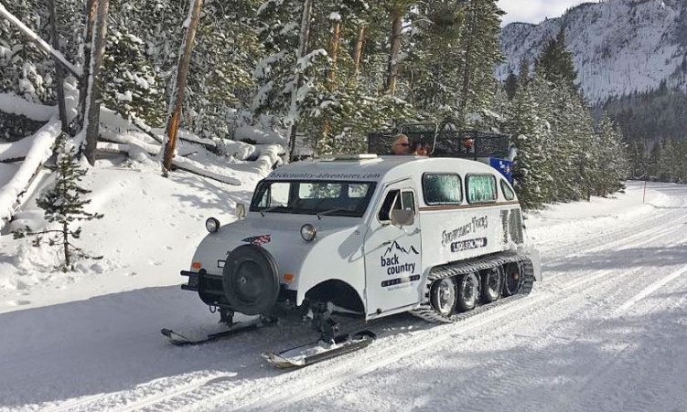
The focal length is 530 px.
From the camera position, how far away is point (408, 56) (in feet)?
69.2

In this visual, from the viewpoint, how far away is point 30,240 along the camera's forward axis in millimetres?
11061

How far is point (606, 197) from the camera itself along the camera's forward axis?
56969mm

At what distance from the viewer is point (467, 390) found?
17.7 feet

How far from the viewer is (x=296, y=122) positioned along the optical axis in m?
17.2

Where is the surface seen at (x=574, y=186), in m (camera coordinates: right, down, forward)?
(20.42, -1.70, 46.51)

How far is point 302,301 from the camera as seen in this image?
6.07 meters

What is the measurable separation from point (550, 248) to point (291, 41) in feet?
40.3

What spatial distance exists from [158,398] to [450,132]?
8.05 metres

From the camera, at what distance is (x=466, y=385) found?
5.52 metres

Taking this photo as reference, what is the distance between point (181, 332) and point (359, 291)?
247cm

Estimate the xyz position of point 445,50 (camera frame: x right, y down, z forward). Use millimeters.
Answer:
(5720, -8680, 29345)

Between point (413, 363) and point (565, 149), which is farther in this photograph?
point (565, 149)

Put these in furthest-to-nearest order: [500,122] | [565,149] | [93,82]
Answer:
1. [565,149]
2. [500,122]
3. [93,82]

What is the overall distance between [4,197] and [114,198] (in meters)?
2.33

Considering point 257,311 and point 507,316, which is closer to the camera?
point 257,311

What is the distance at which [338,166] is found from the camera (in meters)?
7.88

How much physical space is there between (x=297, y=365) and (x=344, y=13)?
14.6m

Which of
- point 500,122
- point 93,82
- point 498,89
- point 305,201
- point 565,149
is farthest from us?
point 498,89

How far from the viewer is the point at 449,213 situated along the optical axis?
8347 millimetres

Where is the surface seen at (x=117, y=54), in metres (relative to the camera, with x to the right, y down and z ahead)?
(-6.70, -4.51, 15.73)

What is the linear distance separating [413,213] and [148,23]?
19490 mm

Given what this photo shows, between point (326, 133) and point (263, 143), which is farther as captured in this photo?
point (263, 143)
